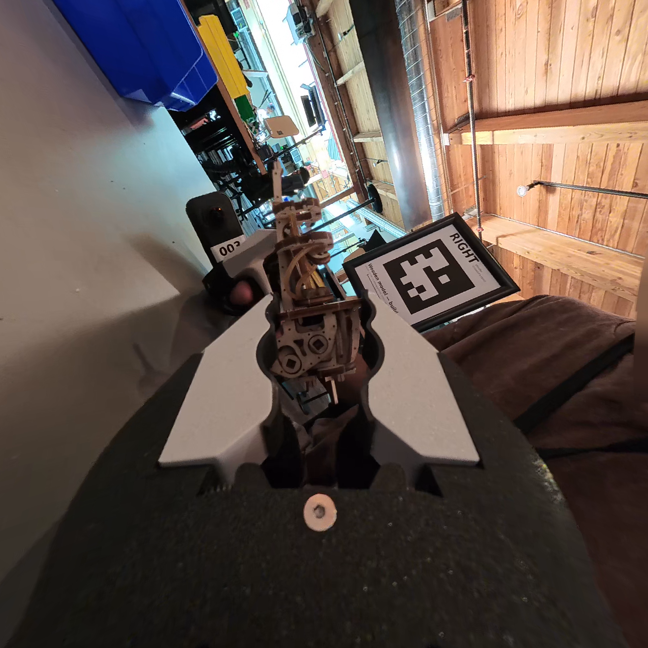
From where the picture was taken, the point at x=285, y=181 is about 350 cm away.
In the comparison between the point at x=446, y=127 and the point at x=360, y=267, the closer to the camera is the point at x=360, y=267.
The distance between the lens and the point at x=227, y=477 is 6 cm.
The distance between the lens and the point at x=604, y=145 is 233 cm.
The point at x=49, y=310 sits 11 cm from the camera.
